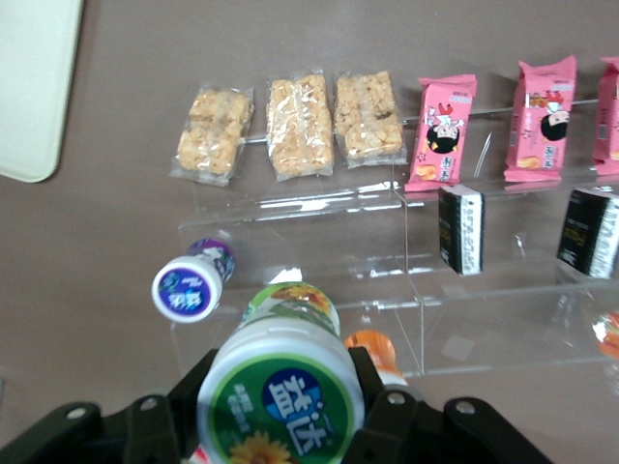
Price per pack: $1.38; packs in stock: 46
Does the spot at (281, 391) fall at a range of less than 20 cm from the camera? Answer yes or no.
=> yes
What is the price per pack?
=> The price per pack is $1.38.
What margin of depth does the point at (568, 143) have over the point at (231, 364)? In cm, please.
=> The depth of the point at (568, 143) exceeds that of the point at (231, 364) by 32.4 cm.
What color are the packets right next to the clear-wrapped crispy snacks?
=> Pink
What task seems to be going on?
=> sorting or arranging snacks and gum
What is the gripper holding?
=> a white and green gum bottle
